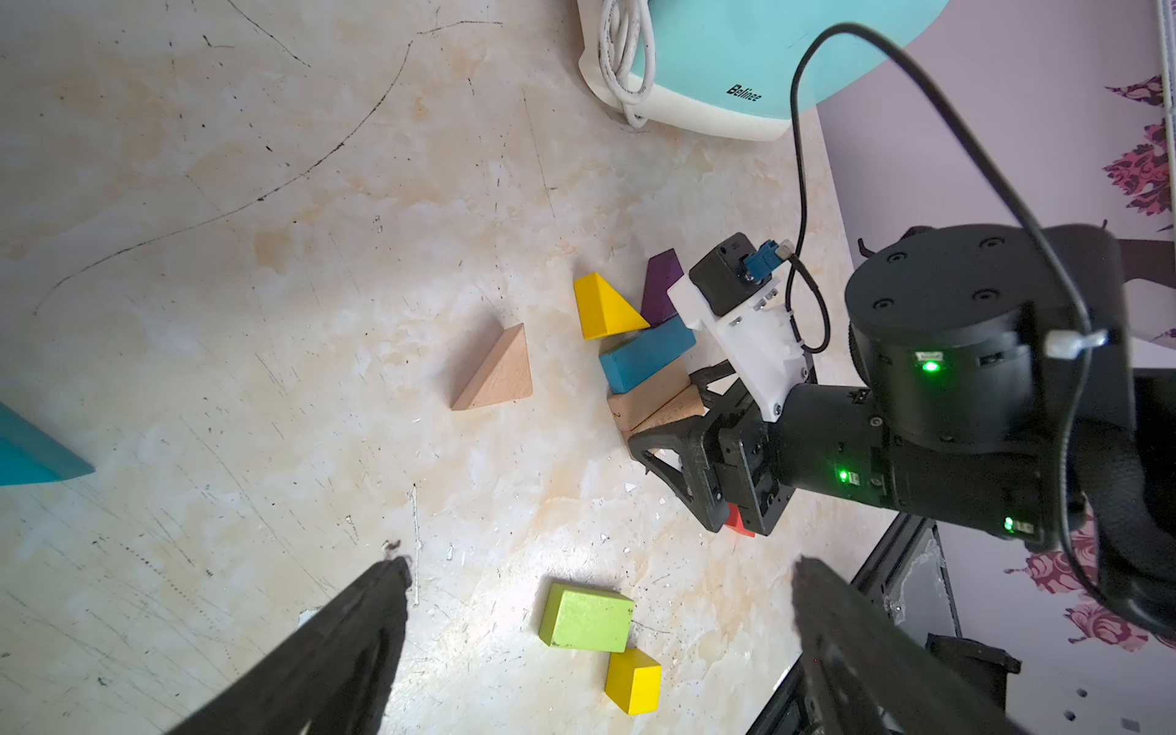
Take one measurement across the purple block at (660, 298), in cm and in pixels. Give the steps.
Actual span ~ 5.6 cm
Edge pixels: (656, 325), (668, 250)
Span in pixels = sqrt((668 - 656)**2 + (325 - 250)**2) = 76 px
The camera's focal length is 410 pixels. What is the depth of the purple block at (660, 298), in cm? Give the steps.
Depth = focal length * actual span / span in pixels = 410 * 5.6 / 76 = 30.2 cm
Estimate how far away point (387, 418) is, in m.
0.220
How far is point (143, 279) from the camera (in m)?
0.172
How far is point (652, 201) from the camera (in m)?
0.358
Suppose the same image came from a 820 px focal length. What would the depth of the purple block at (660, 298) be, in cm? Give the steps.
Depth = focal length * actual span / span in pixels = 820 * 5.6 / 76 = 60.4 cm
